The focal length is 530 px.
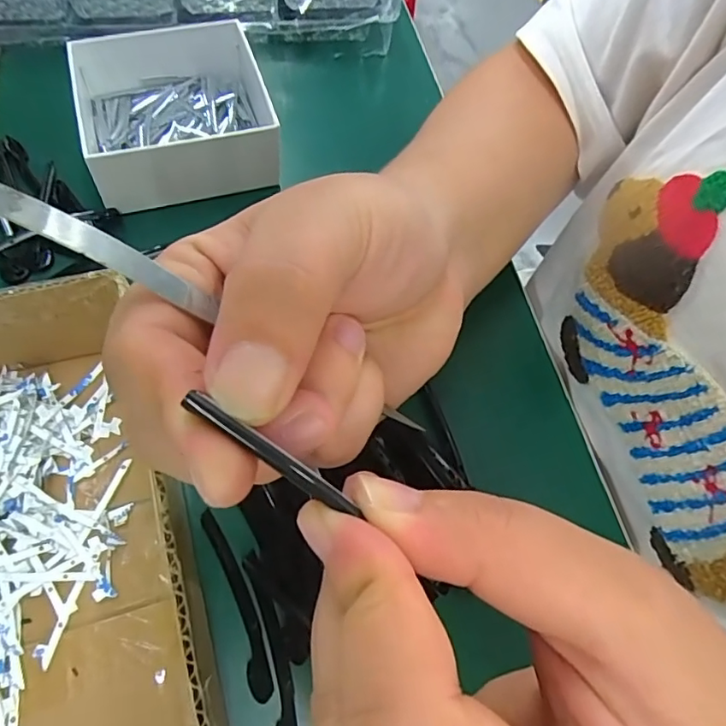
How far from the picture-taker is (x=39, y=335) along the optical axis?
0.744ft

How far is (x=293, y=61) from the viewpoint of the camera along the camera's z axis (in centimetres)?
37.2

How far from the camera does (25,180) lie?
294 mm

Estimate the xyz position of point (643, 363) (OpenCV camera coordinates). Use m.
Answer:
(0.113, 0.000, 0.227)

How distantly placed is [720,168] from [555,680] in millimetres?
173

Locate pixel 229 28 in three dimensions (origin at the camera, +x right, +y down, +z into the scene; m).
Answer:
(-0.083, -0.206, 0.312)

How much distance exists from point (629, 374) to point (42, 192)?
324 mm

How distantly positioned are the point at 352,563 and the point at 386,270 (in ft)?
0.214

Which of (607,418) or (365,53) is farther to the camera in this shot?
(365,53)

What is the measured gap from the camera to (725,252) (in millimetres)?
190

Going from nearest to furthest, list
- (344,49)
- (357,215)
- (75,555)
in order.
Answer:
(357,215)
(75,555)
(344,49)

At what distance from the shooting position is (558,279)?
285 mm

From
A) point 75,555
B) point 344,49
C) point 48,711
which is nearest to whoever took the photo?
point 48,711

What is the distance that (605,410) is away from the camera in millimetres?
257

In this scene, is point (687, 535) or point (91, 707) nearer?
point (91, 707)

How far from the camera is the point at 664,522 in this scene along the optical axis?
0.228 meters

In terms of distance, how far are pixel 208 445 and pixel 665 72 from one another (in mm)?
238

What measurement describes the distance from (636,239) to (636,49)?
0.085 m

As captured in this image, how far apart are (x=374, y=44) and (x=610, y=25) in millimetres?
196

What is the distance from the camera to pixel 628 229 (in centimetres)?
21.9

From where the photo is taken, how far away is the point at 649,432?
9.37 inches

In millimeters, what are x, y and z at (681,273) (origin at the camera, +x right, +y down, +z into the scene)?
(113, -33, 200)

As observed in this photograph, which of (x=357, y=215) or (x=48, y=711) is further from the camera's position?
(x=48, y=711)
